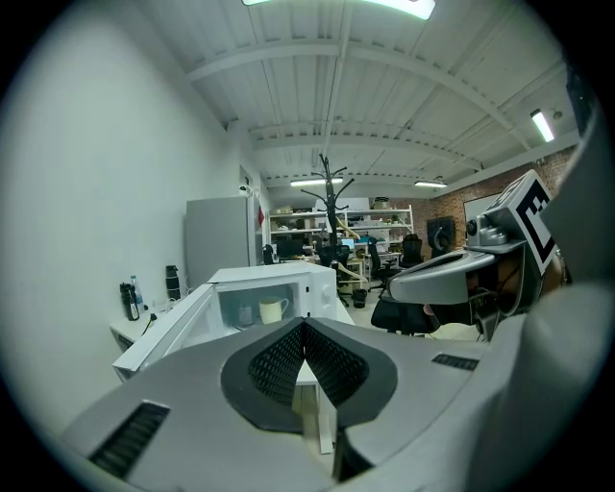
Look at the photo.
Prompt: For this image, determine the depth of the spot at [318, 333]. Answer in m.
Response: 0.086 metres.

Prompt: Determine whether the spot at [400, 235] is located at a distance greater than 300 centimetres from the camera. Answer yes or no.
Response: Yes.

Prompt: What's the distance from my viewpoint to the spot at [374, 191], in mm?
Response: 4021 millimetres.

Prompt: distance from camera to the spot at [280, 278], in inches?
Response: 19.0 inches.

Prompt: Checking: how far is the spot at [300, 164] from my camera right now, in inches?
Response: 125.3 inches.

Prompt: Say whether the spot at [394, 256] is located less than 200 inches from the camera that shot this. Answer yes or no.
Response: Yes.

